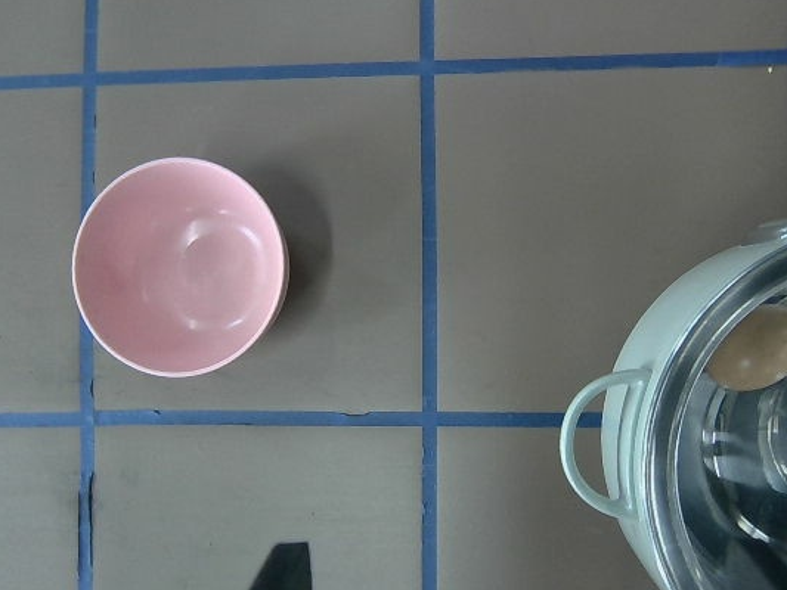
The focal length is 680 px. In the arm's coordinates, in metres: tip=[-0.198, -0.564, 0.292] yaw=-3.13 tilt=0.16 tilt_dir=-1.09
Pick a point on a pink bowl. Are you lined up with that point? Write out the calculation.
Pink bowl: at (180, 251)
Spot straight below the gripper: (512, 413)
Offset right in the image ≈ -0.225 m
Offset up in the image ≈ 0.111 m
Image right, in the arm's axes = (cos(yaw), sin(yaw)) = (cos(-3.13), sin(-3.13)) = (-1.000, -0.012)
Image up, in the arm's axes = (-sin(yaw), cos(yaw)) = (0.012, -1.000)
Move = offset right · image right + offset up · image up = -0.225 · (-1.000, -0.012) + 0.111 · (0.012, -1.000) = (0.226, -0.108) m
Target = tip + move = (-0.198, -0.564) + (0.226, -0.108) = (0.028, -0.672) m
Distance to move = √(0.226² + (-0.108)²) = 0.250 m
Lined up (within 0.02 m)? 0.250 ≥ 0.02, so no
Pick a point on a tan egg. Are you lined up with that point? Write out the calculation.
Tan egg: at (768, 345)
Spot straight below the gripper: (512, 413)
Offset right in the image ≈ 0.140 m
Offset up in the image ≈ 0.045 m
Image right, in the arm's axes = (cos(yaw), sin(yaw)) = (cos(-3.13), sin(-3.13)) = (-1.000, -0.012)
Image up, in the arm's axes = (-sin(yaw), cos(yaw)) = (0.012, -1.000)
Move = offset right · image right + offset up · image up = 0.140 · (-1.000, -0.012) + 0.045 · (0.012, -1.000) = (-0.139, -0.047) m
Target = tip + move = (-0.198, -0.564) + (-0.139, -0.047) = (-0.337, -0.611) m
Distance to move = √((-0.139)² + (-0.047)²) = 0.147 m
Lined up (within 0.02 m)? 0.147 ≥ 0.02, so no
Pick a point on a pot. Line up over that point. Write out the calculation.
Pot: at (768, 502)
Spot straight below the gripper: (512, 413)
Offset right in the image ≈ 0.149 m
Offset up in the image ≈ -0.047 m
Image right, in the arm's axes = (cos(yaw), sin(yaw)) = (cos(-3.13), sin(-3.13)) = (-1.000, -0.012)
Image up, in the arm's axes = (-sin(yaw), cos(yaw)) = (0.012, -1.000)
Move = offset right · image right + offset up · image up = 0.149 · (-1.000, -0.012) + (-0.047) · (0.012, -1.000) = (-0.150, 0.045) m
Target = tip + move = (-0.198, -0.564) + (-0.150, 0.045) = (-0.348, -0.519) m
Distance to move = √((-0.150)² + 0.045²) = 0.157 m
Lined up already (within 0.02 m)? 0.157 ≥ 0.02, so no
